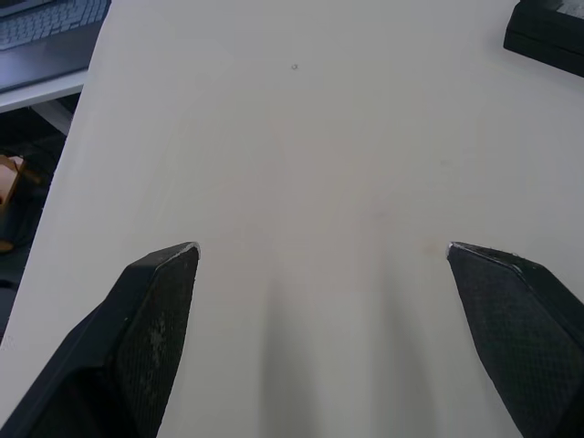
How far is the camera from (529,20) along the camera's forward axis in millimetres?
163

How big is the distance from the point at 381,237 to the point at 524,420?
8.4 centimetres

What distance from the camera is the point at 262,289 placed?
149 mm

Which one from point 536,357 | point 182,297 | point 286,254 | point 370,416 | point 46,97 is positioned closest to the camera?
point 536,357

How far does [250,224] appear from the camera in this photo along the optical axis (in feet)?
0.543

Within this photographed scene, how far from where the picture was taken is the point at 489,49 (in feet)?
0.584

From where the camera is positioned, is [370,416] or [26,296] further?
[26,296]

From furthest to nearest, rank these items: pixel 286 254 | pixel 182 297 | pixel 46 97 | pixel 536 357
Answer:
pixel 46 97 → pixel 286 254 → pixel 182 297 → pixel 536 357

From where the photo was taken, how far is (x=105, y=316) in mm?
62

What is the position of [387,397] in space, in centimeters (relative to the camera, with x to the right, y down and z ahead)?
(3.2, 6.1, 12.0)

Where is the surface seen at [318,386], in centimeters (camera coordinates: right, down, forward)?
(0.9, 6.0, 12.7)

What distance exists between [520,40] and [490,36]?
0.057 ft

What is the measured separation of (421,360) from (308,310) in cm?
4.4

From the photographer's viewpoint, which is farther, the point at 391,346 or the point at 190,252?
the point at 391,346

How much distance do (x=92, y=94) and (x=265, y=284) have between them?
208mm

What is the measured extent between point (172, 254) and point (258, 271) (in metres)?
0.070

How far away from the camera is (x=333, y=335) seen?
0.134m

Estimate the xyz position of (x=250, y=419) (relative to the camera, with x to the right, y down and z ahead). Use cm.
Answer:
(-1.5, 7.2, 12.7)

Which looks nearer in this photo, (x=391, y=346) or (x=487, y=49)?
(x=391, y=346)

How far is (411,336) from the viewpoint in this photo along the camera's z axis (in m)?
0.126

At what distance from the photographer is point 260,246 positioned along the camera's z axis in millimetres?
158

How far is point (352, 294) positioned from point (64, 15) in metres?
0.758

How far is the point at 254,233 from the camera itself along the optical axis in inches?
6.40
